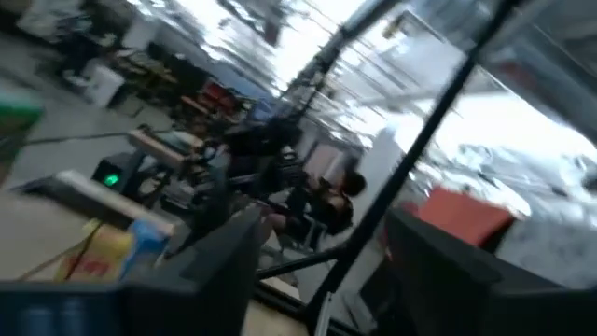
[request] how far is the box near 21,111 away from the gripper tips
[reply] 0.407 m
